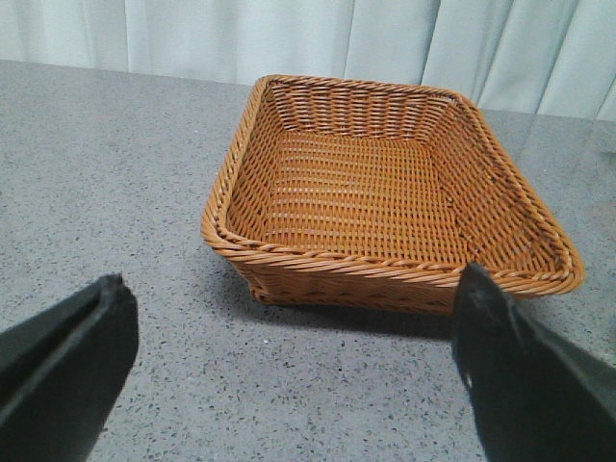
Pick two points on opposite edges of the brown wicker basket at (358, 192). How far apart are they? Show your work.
Physical span ~ 24.1 cm
Opposite edges: (214, 185), (542, 204)
Span in the image = sqrt((542 - 214)**2 + (204 - 185)**2) = 329 px
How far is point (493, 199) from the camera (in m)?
0.393
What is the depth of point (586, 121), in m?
0.715
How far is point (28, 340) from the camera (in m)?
0.071
